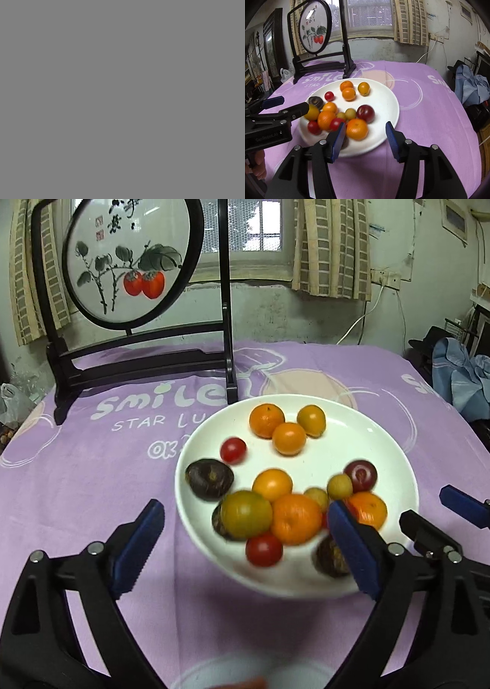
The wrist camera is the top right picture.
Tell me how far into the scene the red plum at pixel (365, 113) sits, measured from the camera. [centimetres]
18.8 centimetres, roughly.
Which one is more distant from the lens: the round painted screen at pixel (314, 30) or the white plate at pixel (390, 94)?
Looks like the round painted screen.
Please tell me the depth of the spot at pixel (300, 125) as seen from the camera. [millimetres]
That's 173 millimetres.
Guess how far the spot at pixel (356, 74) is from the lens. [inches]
16.0 inches.
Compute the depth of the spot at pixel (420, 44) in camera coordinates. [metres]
Close to 0.631 metres.
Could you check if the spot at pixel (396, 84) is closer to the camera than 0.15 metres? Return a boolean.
False
